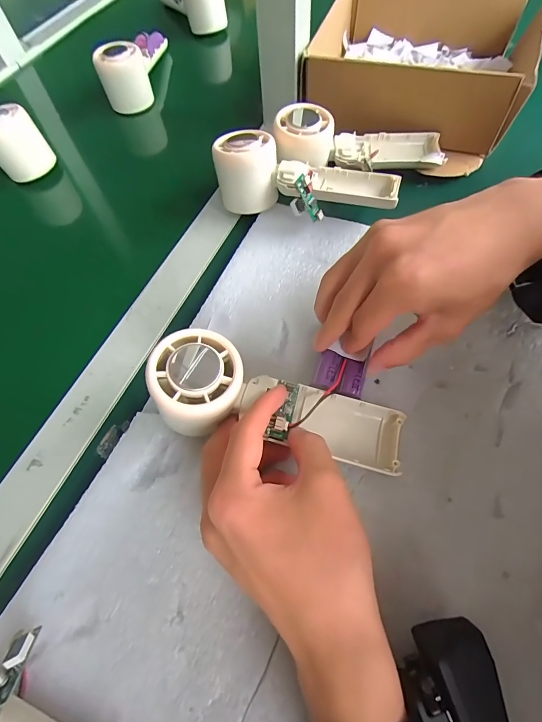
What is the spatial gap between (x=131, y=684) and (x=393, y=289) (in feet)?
0.808

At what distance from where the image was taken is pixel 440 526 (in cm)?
21.9

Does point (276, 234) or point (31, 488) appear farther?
point (276, 234)

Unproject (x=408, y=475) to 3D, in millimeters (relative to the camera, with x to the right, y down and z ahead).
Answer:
(89, 74, 233)

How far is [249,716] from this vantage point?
182mm

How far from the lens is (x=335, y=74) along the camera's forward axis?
1.145ft

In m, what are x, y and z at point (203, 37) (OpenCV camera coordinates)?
(-0.100, -0.475, 0.529)

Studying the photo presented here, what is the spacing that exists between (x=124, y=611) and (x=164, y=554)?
0.112 feet

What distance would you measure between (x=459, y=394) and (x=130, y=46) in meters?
0.517

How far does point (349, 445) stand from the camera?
0.784 feet

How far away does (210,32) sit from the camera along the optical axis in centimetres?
52.4

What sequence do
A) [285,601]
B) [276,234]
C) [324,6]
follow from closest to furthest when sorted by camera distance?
[285,601] < [276,234] < [324,6]

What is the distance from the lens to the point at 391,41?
0.458 metres

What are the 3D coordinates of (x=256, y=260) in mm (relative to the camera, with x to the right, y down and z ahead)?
(-13, -88, 317)

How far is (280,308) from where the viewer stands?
0.293 meters

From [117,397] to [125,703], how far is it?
18.2 cm

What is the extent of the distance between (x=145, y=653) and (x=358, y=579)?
12.9 centimetres

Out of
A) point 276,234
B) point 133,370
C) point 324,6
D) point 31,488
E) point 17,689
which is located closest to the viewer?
point 17,689

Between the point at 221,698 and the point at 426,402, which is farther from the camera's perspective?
the point at 426,402

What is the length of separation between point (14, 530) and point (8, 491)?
27 mm

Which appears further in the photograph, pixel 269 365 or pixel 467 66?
pixel 467 66

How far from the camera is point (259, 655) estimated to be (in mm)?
192

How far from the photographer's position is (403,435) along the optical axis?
24.4 cm
